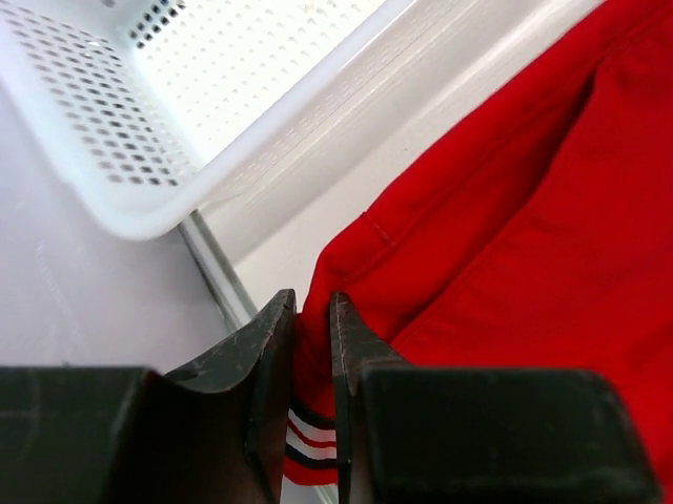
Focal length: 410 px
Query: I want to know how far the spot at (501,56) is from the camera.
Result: Approx. 10.4 in
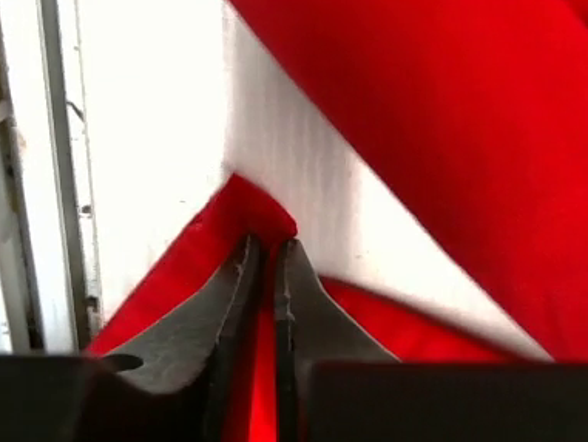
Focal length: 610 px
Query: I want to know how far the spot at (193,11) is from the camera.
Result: Approx. 5.1 in
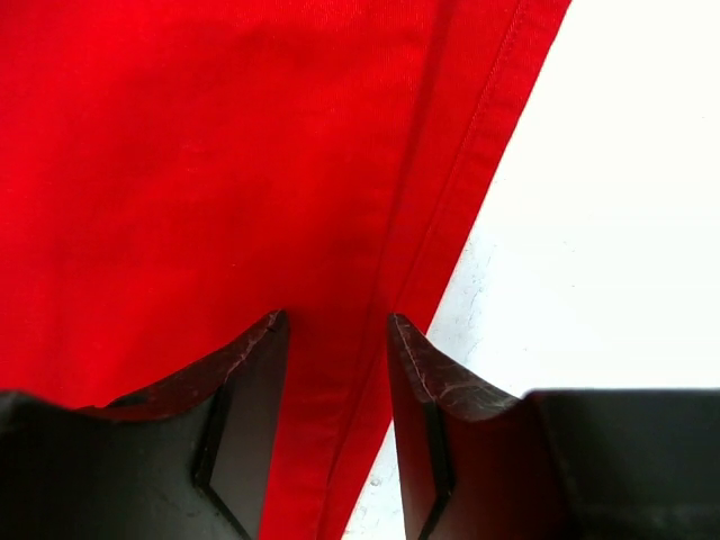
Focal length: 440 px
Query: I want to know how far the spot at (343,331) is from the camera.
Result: Approx. 6.0 in
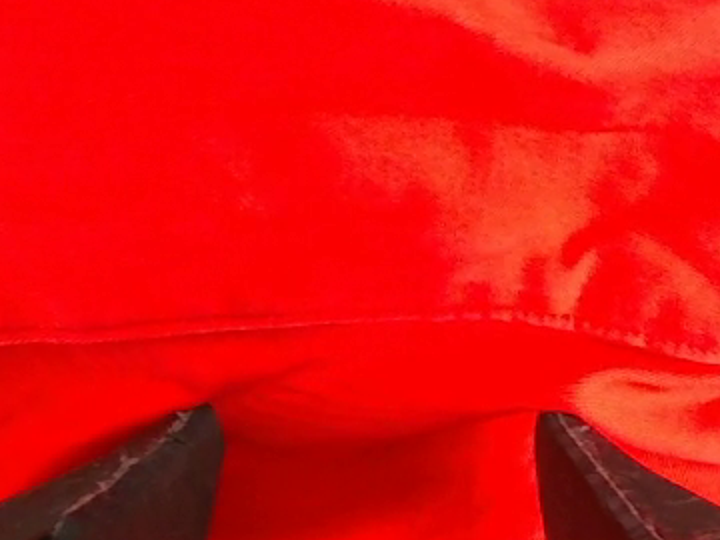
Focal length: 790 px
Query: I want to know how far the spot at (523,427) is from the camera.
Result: Approx. 5.9 in
